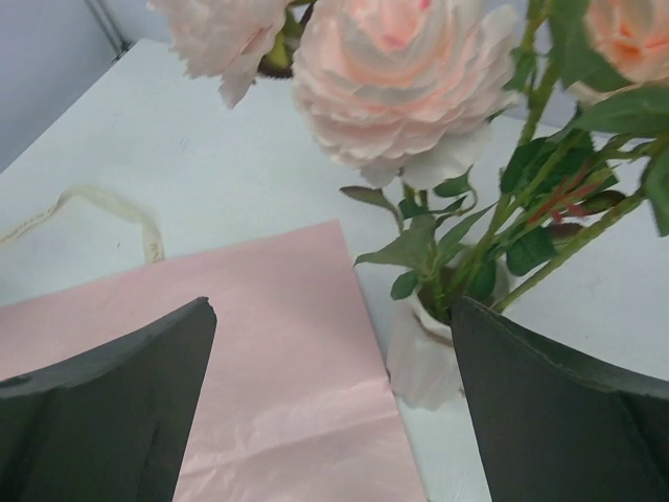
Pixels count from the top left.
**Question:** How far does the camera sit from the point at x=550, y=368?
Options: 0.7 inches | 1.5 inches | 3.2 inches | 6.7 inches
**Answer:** 3.2 inches

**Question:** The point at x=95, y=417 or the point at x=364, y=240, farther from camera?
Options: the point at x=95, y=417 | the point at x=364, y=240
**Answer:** the point at x=364, y=240

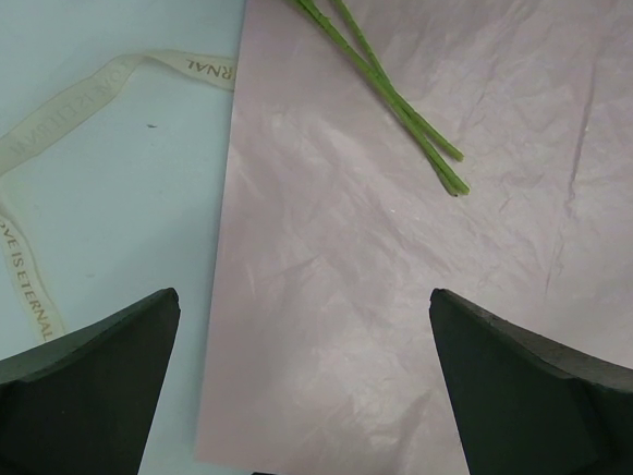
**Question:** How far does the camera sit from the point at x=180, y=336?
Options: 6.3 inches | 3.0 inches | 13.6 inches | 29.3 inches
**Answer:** 13.6 inches

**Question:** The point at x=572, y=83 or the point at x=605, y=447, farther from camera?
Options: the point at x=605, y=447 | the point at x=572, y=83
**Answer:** the point at x=572, y=83

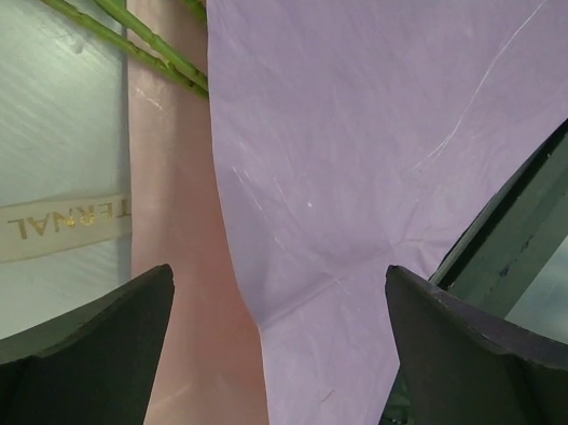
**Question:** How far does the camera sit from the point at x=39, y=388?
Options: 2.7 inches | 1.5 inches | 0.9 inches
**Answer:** 2.7 inches

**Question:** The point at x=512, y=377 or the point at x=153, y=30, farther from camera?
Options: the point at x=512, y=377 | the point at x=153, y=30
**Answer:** the point at x=153, y=30

